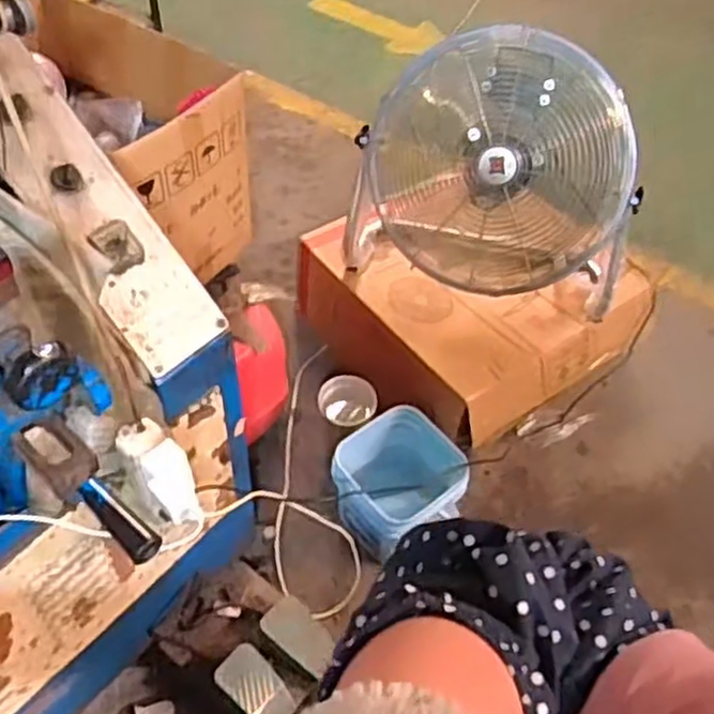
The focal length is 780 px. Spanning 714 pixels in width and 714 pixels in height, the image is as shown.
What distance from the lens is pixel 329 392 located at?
1.594 m

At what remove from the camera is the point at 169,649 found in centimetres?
134.8

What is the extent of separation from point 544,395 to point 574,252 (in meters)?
0.319

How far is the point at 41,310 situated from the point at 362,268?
0.935m

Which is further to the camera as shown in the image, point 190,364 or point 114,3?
point 114,3

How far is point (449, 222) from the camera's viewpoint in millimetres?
1584

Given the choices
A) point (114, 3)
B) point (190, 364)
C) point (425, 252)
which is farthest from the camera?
point (114, 3)

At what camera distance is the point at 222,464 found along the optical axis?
120.4 cm

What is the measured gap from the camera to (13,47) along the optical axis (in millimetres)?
959

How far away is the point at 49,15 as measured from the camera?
1.459 m

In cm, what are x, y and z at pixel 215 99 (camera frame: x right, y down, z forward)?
(-23.1, -42.3, 126.8)

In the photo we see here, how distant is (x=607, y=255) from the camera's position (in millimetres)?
1572

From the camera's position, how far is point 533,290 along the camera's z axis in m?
1.721

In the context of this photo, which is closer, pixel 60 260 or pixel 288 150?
pixel 60 260

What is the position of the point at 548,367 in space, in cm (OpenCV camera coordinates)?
(41.1, 2.2, 167.5)

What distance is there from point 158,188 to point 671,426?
1.263 meters

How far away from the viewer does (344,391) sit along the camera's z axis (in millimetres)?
1581

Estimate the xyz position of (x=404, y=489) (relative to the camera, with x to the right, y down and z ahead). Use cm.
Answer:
(8.9, 24.8, 147.8)

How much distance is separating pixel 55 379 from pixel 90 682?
2.678 feet

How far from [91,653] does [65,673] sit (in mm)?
51

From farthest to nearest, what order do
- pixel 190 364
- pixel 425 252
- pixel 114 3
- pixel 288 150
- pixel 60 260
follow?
pixel 288 150
pixel 114 3
pixel 425 252
pixel 190 364
pixel 60 260

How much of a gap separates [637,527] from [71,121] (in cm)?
132.1

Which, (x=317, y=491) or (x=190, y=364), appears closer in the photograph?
(x=190, y=364)
